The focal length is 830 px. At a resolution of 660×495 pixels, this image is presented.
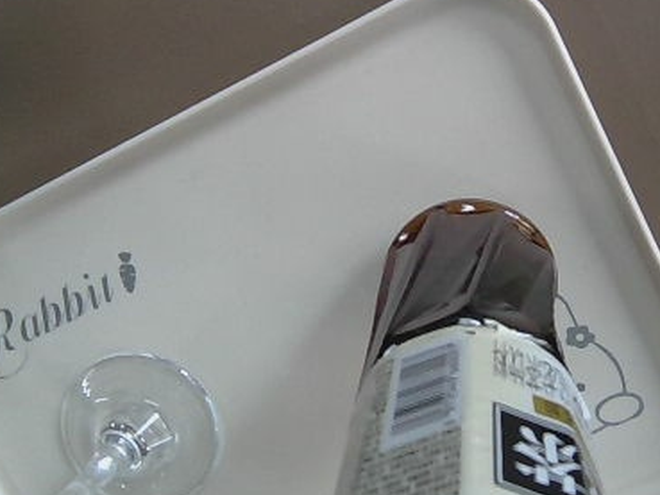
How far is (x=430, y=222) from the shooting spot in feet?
0.970

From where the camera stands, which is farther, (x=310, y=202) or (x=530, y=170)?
(x=310, y=202)

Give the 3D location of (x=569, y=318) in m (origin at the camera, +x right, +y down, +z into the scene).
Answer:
(0.093, 0.028, 0.315)

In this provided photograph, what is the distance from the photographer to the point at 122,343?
35.6 cm

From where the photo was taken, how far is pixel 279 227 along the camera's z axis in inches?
13.03

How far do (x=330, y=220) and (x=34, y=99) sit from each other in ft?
0.420

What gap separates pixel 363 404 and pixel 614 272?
145 mm

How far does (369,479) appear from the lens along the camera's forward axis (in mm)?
171

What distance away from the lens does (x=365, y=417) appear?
0.646ft

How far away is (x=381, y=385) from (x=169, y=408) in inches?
6.85

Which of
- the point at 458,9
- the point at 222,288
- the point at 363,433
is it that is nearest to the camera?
the point at 363,433

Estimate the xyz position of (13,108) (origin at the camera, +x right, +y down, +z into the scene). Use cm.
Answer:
(-12.6, -5.6, 34.4)

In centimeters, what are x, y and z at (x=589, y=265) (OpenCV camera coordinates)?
(9.9, 0.7, 30.8)

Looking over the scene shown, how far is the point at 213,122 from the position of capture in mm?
327

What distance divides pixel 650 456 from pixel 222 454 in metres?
0.175

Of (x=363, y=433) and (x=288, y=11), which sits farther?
(x=288, y=11)

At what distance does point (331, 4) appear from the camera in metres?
0.309

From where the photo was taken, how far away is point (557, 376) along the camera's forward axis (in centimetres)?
19.1

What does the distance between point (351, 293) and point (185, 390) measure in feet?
0.273

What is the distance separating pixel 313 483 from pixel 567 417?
7.66 inches

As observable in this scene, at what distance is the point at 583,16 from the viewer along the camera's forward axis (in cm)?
29.1

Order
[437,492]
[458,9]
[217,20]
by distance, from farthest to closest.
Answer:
1. [217,20]
2. [458,9]
3. [437,492]

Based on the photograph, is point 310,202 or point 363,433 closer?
point 363,433
